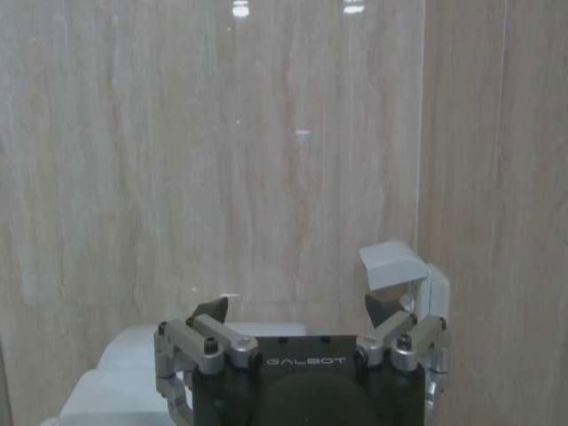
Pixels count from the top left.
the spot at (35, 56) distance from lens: 67 cm
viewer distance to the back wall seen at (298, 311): 72 cm
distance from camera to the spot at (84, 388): 48 cm
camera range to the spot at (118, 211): 70 cm
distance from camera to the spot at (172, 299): 73 cm
